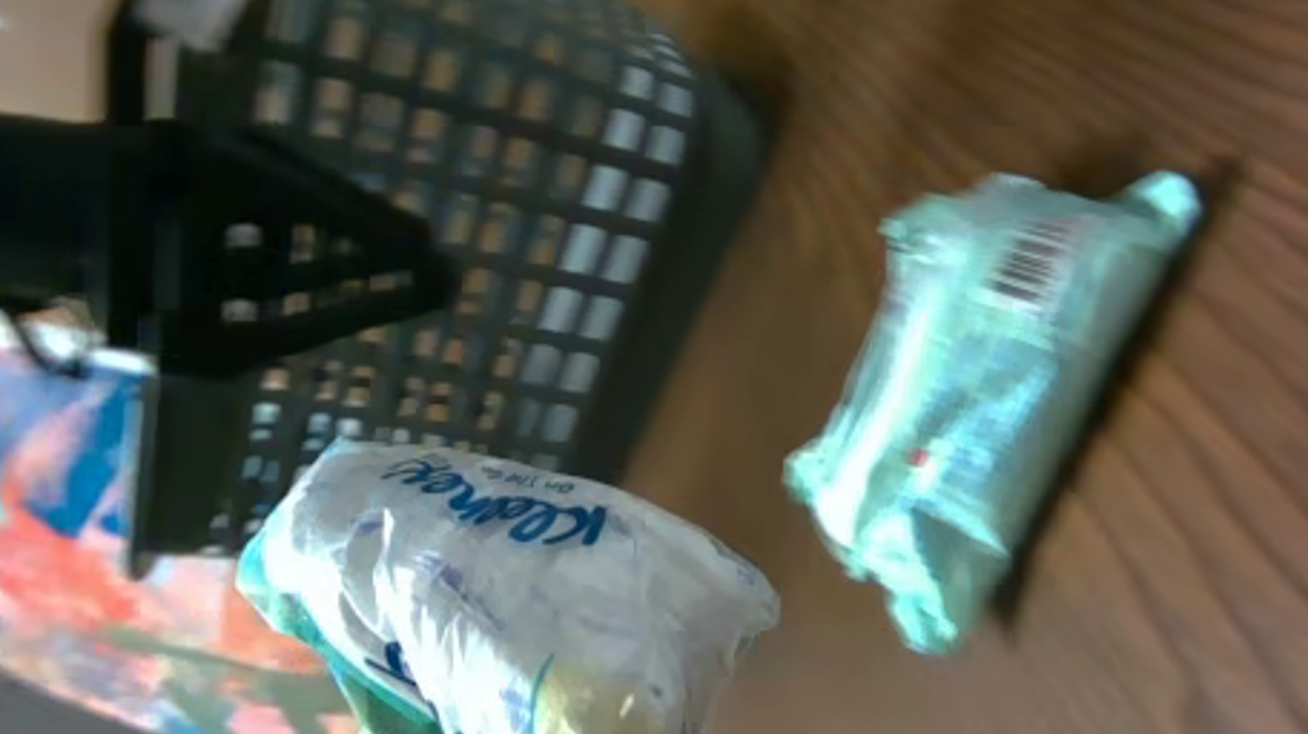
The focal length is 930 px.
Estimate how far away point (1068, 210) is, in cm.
22.0
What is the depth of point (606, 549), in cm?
9.0
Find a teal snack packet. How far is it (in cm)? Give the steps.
Location: (1028, 262)
Edges: (875, 318), (1079, 430)
Apparent size = sqrt((1079 - 875)**2 + (430 - 318)**2) = 233 px
Actual size ~ 5.6 cm
Depth = focal length * actual size / apparent size = 930 * 5.6 / 233 = 22.4 cm
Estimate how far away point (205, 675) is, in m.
1.277
